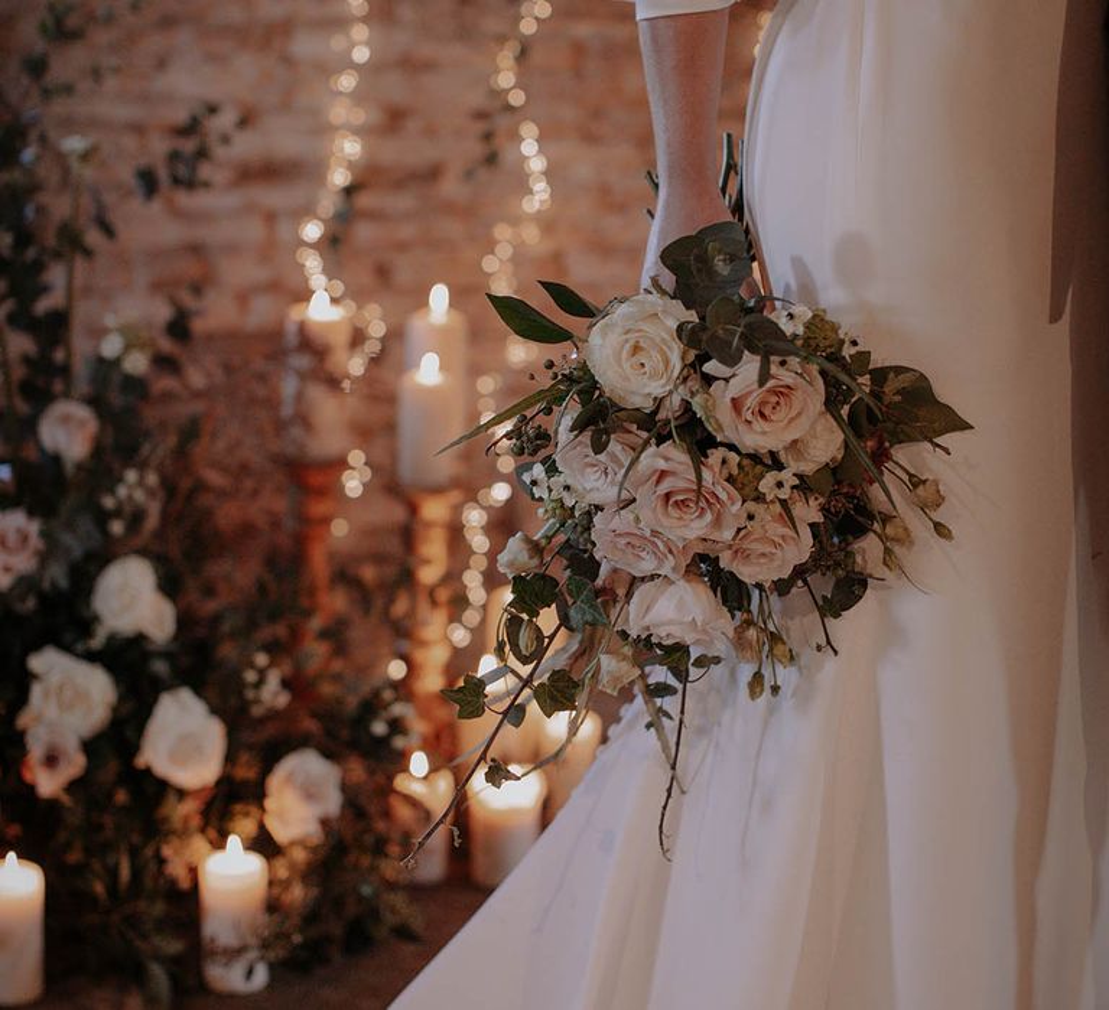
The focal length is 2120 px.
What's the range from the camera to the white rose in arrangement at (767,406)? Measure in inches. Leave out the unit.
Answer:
56.0
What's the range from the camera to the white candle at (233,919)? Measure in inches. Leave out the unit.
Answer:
87.5
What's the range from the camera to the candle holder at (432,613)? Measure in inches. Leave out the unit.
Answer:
110.6
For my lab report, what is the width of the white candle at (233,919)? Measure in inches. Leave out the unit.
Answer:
2.6
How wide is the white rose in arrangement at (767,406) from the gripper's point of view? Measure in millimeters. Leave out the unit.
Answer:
76
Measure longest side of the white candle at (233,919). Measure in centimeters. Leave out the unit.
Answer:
16.5
